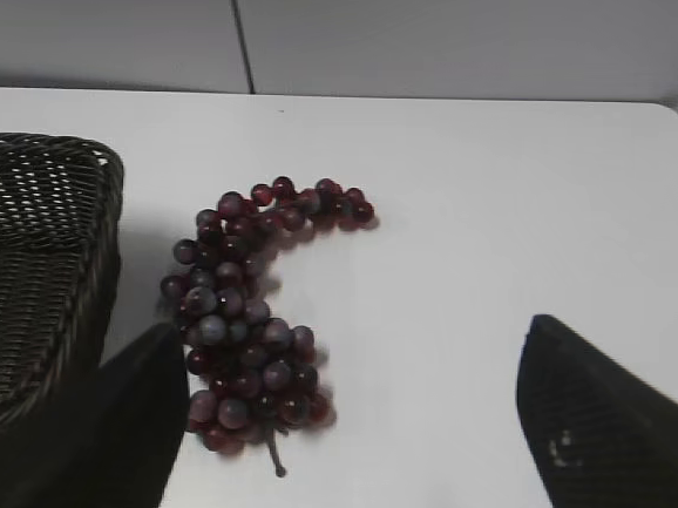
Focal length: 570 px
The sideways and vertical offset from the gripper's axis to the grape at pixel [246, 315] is 6.5 centimeters to the left and 11.5 centimeters down.
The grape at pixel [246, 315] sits 25.1 centimeters from the gripper's fingertips.
